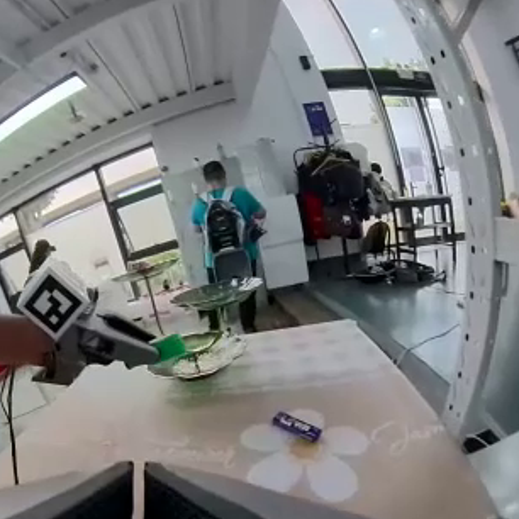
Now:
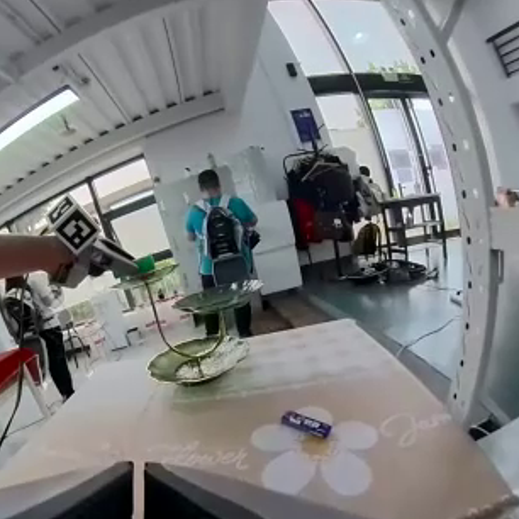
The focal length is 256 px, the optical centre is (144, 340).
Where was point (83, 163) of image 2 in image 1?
[91, 150]
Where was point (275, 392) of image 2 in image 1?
[269, 392]
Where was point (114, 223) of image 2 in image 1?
[121, 211]
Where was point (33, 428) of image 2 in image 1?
[33, 414]
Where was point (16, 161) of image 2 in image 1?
[22, 148]
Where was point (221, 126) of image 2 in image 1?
[231, 116]
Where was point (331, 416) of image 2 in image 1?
[323, 420]
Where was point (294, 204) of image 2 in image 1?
[303, 198]
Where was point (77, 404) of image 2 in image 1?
[75, 394]
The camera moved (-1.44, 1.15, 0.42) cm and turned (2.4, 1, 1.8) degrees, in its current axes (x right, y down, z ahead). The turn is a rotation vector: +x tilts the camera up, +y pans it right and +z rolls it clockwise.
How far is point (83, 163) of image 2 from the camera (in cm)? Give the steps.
Same point in image 1: (91, 150)
Lens distortion: too large to triangulate
Depth: about 325.0 cm
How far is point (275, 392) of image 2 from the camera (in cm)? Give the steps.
Same point in image 1: (269, 392)
Lens distortion: too large to triangulate
Depth: about 44.9 cm
